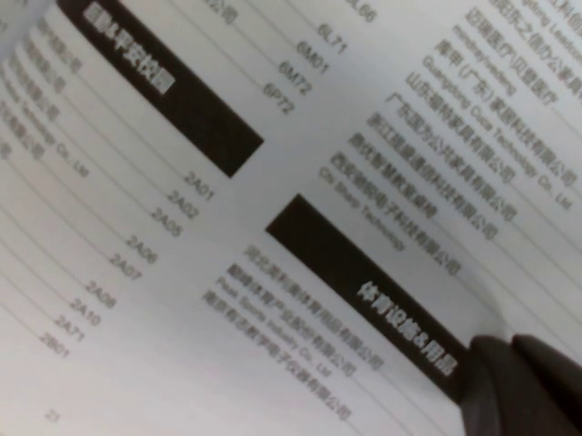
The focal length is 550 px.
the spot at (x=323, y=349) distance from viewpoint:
130 millimeters
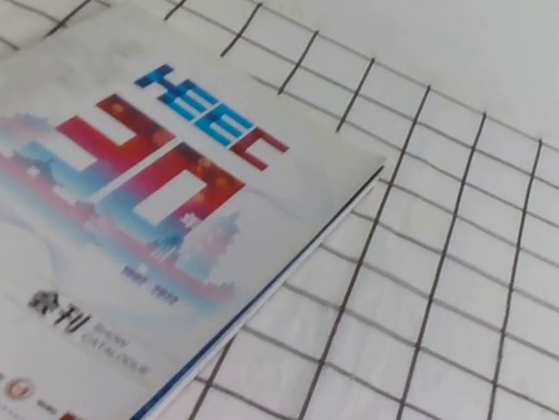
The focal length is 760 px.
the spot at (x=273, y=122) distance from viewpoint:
507 millimeters
